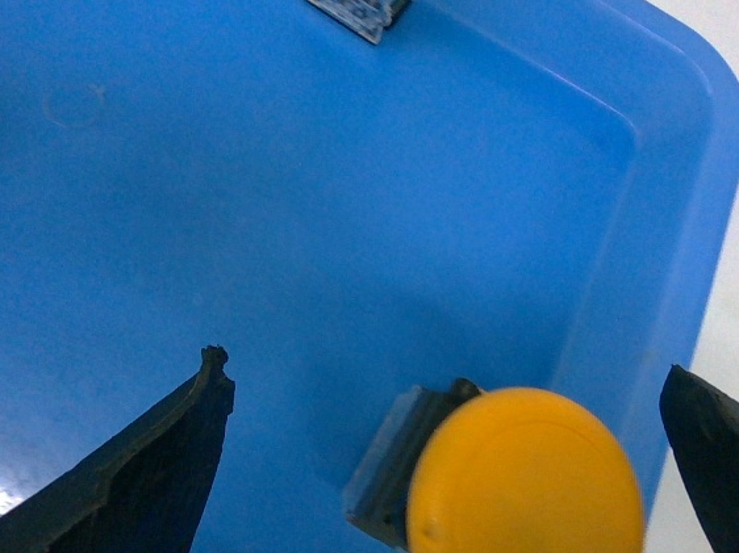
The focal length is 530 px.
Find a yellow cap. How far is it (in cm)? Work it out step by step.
Location: (524, 482)
Opposite edges: (413, 478), (634, 478)
Size in the image = 634 − 413 = 221 px
Physical size ≈ 3.4 cm
Distance from the camera = focal length × physical size / size in the image = 530 × 3.4 / 221 = 8.2 cm
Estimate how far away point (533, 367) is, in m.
0.164
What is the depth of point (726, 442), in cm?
8.3
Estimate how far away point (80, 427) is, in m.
0.131
